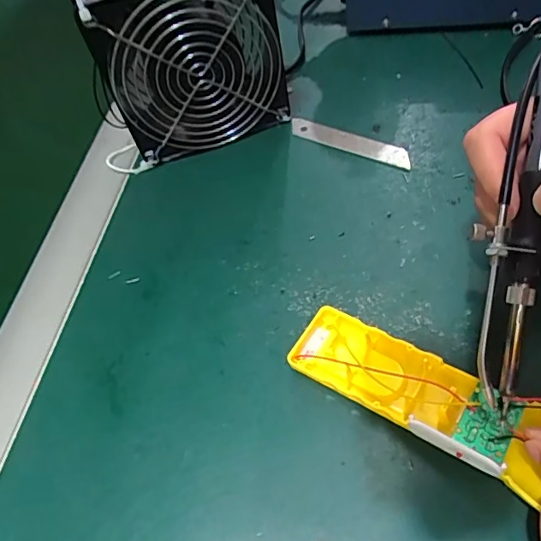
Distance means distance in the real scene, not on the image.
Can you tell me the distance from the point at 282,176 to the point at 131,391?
0.189 m

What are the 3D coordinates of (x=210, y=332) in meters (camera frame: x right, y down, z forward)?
(-0.037, 0.040, 0.324)

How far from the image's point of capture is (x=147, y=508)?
0.272m

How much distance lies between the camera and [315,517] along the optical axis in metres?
0.252

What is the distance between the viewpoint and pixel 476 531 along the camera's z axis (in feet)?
0.762

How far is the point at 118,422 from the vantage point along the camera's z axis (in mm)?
304

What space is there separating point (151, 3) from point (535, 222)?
0.253 metres

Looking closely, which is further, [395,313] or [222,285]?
[222,285]

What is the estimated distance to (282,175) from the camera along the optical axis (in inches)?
15.49

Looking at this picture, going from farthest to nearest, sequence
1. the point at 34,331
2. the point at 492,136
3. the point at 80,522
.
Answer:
the point at 34,331 > the point at 80,522 > the point at 492,136

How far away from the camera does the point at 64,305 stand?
1.172 feet

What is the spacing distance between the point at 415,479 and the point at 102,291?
0.768ft

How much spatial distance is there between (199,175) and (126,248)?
0.086 metres

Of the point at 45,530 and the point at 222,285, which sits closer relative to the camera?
the point at 45,530

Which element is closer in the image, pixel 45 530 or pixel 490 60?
pixel 45 530

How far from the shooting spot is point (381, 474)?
10.16 inches

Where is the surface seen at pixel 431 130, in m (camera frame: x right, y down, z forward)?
(0.125, -0.107, 0.388)

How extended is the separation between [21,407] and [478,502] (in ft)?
0.874

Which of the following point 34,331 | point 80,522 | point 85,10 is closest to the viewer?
point 80,522

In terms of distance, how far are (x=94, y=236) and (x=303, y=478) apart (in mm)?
233

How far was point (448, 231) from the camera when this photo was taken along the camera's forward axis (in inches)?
13.16

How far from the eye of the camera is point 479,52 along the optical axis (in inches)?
16.66

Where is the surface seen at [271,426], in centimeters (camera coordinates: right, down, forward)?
(0.1, 8.9, 28.4)
